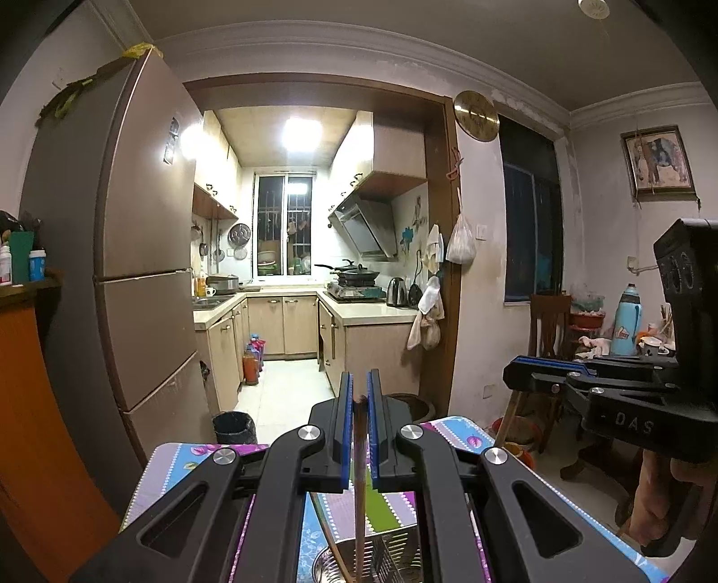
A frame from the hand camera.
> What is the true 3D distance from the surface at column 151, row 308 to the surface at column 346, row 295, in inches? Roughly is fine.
approximately 61in
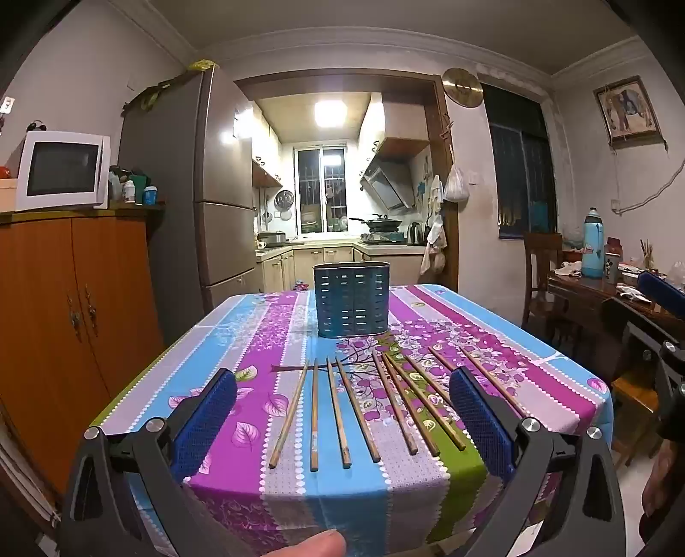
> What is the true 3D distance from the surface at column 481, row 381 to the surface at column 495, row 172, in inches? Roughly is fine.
approximately 71in
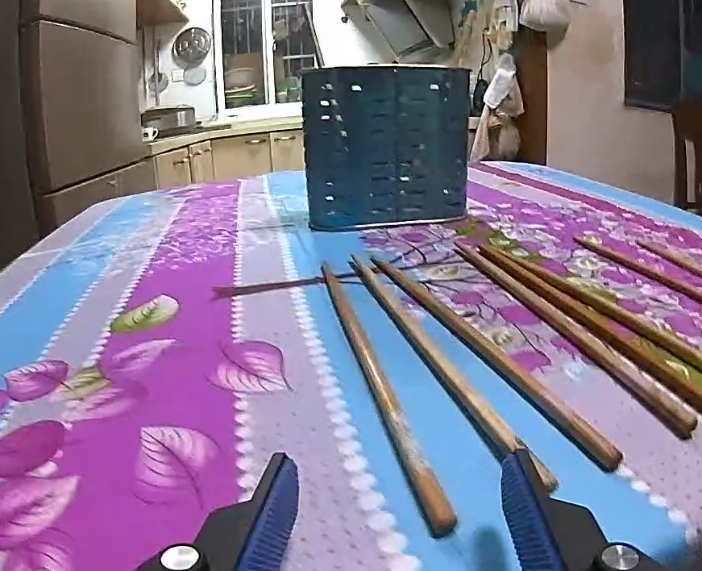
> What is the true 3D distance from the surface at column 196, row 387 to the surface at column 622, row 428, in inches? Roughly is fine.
approximately 7in
